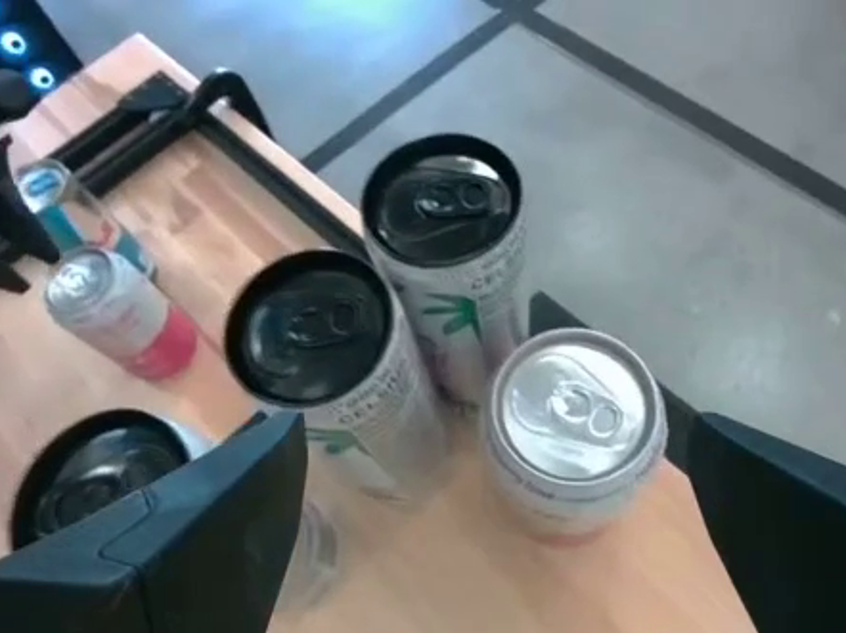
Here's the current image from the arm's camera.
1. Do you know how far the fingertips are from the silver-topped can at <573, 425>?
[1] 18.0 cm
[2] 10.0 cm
2
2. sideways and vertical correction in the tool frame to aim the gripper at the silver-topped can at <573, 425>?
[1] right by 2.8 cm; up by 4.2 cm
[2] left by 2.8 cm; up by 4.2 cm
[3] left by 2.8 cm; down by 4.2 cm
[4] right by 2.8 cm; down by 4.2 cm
4
